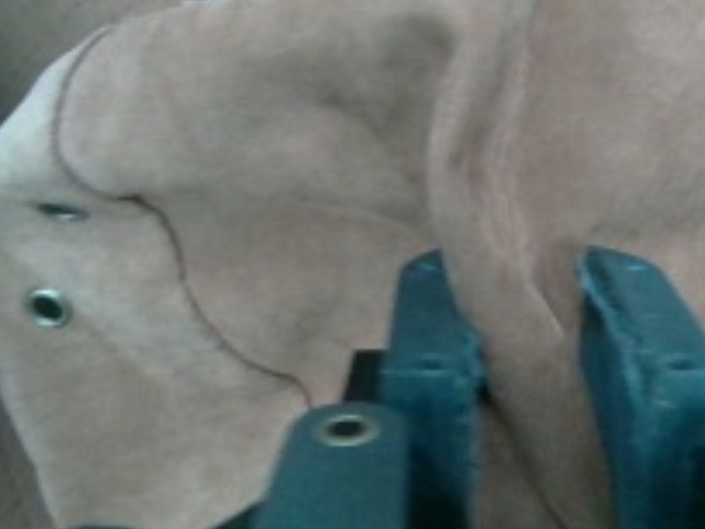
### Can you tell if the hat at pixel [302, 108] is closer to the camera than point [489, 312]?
no

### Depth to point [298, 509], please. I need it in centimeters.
Depth: 6.3 cm.

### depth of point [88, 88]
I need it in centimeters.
I'd say 13.2 cm.

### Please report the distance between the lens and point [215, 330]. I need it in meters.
I'd estimate 0.149 m.

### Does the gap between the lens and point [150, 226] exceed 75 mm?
yes

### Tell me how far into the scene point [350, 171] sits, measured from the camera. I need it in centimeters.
Somewhere near 13.9 cm.

